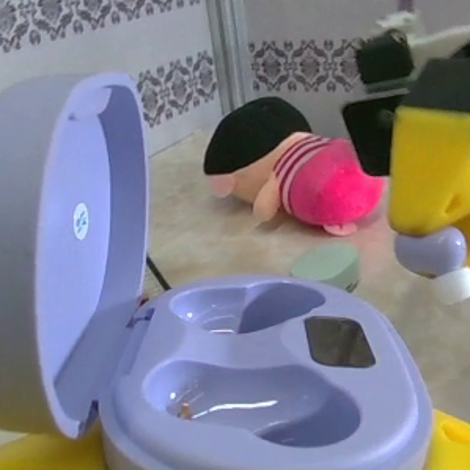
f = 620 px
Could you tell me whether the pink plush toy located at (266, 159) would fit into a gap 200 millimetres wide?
Yes.
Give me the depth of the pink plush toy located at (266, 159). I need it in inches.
22.0 inches.
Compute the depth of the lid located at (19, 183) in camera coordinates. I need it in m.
0.054 metres.
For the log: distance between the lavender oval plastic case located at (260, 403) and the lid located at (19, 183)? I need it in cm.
3.9 centimetres.
